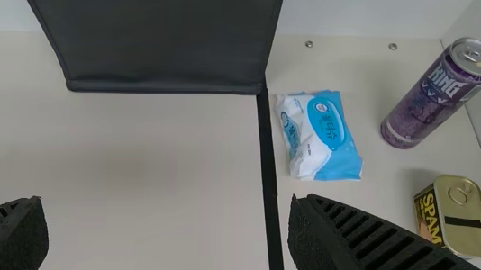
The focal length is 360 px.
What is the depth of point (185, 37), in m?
0.447
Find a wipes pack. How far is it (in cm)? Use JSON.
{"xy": [323, 154], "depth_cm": 43.9}
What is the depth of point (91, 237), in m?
0.442
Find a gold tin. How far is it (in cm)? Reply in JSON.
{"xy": [448, 206], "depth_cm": 41.8}
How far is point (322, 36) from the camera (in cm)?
59.2
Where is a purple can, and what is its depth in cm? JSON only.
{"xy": [449, 84], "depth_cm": 38.7}
